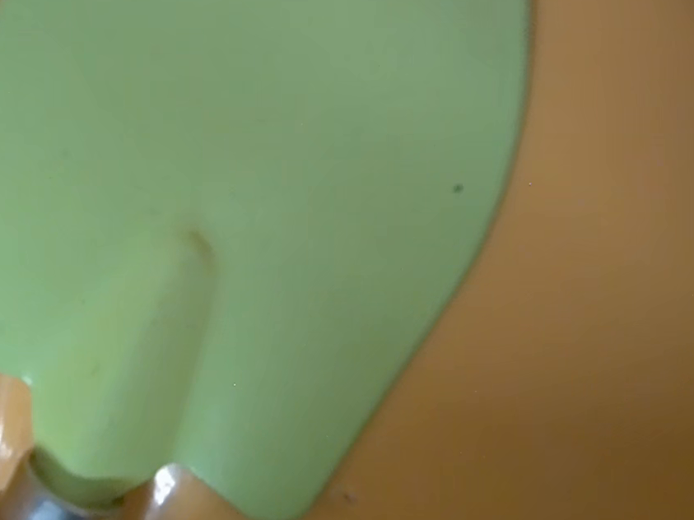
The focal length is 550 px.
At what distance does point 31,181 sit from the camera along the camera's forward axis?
7.2 centimetres

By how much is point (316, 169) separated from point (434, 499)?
0.050 metres

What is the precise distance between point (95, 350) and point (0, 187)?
0.026 metres

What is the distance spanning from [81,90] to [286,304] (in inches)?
1.58

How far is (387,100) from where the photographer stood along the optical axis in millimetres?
80

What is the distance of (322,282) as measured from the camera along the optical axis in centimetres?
8.2

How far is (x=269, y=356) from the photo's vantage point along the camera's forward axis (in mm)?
83

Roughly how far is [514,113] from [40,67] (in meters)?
0.062

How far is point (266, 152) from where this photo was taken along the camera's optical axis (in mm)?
79

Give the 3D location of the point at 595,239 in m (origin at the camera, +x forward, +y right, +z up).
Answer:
(0.085, 0.031, 0.002)

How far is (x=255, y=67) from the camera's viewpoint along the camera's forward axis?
0.076m

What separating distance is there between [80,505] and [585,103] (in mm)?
87

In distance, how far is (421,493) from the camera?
0.287ft

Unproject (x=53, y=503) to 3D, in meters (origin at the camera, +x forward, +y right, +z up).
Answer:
(0.071, -0.043, -0.034)

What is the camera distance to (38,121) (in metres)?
0.071

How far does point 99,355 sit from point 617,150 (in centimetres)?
7.4

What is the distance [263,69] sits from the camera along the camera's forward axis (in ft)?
0.251

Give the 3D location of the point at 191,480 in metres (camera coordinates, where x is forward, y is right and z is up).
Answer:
(0.086, -0.026, -0.034)
